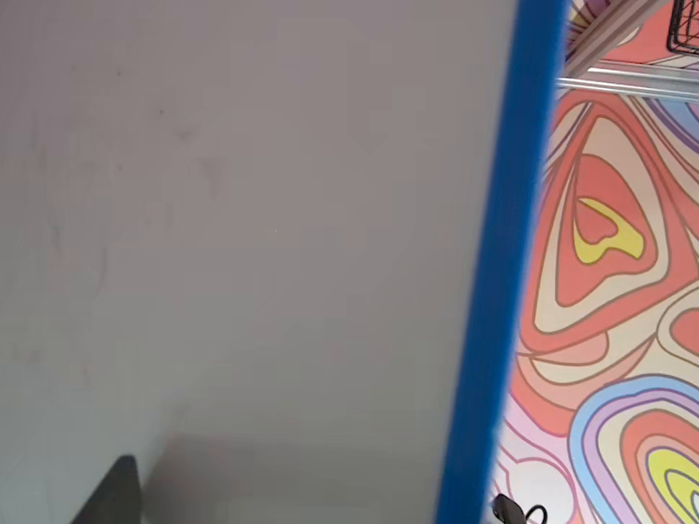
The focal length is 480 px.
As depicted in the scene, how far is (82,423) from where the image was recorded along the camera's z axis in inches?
4.05

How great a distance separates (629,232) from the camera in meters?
0.80

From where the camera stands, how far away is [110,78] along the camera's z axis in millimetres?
94

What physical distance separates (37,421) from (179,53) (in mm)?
93

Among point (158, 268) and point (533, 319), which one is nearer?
point (158, 268)

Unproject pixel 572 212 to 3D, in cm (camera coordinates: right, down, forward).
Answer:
(32.6, -7.5, 80.4)

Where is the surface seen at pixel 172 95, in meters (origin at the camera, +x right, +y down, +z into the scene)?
(-0.033, -0.029, 0.084)

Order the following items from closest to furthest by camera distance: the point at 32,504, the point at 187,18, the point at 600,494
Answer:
the point at 187,18 → the point at 32,504 → the point at 600,494

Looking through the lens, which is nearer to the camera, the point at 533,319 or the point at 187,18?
the point at 187,18

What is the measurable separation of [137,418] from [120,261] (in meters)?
0.03

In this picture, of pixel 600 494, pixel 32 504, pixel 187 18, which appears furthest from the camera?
pixel 600 494

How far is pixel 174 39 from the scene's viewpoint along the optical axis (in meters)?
0.08

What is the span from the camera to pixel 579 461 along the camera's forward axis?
78.9cm

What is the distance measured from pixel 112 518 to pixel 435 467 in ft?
0.17

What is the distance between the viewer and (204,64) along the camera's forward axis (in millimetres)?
78

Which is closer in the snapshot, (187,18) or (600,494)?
(187,18)

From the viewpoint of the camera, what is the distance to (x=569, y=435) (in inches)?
31.11

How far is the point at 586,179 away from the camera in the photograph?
0.81 metres

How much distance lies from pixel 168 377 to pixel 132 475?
17 millimetres

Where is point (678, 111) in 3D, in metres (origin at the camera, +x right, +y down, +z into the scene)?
(0.481, -0.218, 0.815)

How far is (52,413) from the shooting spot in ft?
0.36
